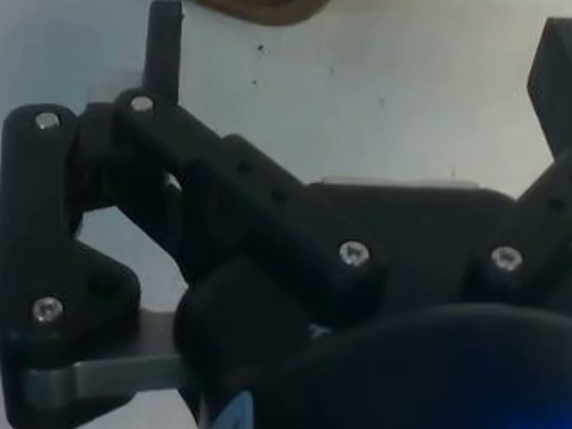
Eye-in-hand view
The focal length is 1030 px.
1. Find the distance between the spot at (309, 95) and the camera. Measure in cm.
Looks like 33.4 centimetres.
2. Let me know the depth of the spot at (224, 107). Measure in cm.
I'd say 33.7 centimetres.
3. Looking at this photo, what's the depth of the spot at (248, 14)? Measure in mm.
306 millimetres or so.
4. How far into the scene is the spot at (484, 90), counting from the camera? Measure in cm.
It's about 33.2 centimetres away.
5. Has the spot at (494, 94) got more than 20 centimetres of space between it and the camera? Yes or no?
yes
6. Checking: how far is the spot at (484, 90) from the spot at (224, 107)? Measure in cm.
Approximately 8.3 centimetres.
